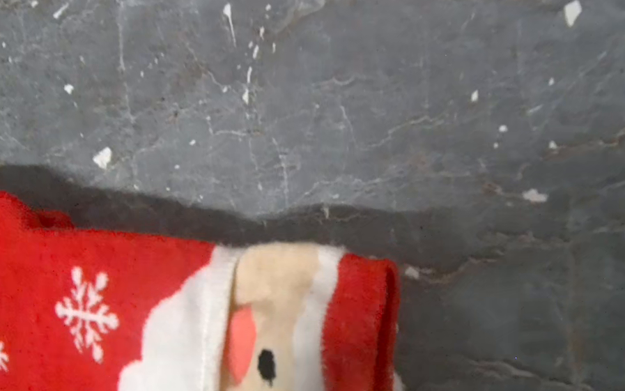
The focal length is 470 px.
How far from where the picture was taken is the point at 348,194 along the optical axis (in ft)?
0.47

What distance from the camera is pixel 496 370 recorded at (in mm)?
127

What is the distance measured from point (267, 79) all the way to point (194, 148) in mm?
33

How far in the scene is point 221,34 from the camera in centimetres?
16.0

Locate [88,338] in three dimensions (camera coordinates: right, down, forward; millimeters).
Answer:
(-67, 41, 147)

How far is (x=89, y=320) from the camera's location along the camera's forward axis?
14.8cm

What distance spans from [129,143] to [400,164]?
0.10 meters

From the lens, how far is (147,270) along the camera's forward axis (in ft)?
0.47

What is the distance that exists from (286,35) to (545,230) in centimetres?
9.6

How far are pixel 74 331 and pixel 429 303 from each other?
0.11 m

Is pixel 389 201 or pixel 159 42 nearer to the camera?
pixel 389 201

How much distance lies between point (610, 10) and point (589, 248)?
60 millimetres

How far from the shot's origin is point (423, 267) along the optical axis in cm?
13.5

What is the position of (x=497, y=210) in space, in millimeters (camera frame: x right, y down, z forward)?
(53, 4, 129)

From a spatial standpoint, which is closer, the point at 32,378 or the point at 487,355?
the point at 487,355

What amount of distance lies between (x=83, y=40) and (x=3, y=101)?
0.04m

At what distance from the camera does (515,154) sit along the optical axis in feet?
0.42

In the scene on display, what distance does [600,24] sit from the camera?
12.2 cm

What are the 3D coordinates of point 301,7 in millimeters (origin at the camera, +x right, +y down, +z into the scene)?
(-3, -54, 151)

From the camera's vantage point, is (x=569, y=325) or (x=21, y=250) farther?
(x=21, y=250)

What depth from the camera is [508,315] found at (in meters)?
0.13
